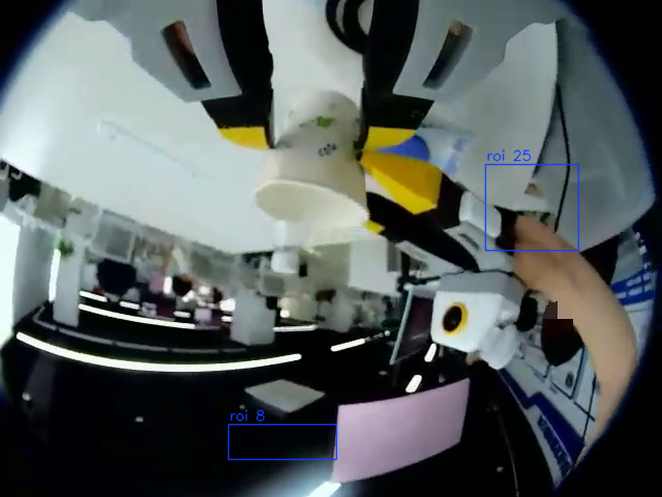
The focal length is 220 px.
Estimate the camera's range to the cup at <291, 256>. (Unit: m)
about 0.259 m

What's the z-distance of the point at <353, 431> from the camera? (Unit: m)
about 0.477 m

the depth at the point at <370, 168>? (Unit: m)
about 0.113 m

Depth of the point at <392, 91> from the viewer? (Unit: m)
about 0.054 m

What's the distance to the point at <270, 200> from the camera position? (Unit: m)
about 0.133 m

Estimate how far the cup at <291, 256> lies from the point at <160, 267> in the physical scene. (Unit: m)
about 3.267 m

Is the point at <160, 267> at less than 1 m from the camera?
no

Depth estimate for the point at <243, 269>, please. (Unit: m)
about 3.120 m

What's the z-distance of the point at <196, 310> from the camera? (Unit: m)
about 2.906 m

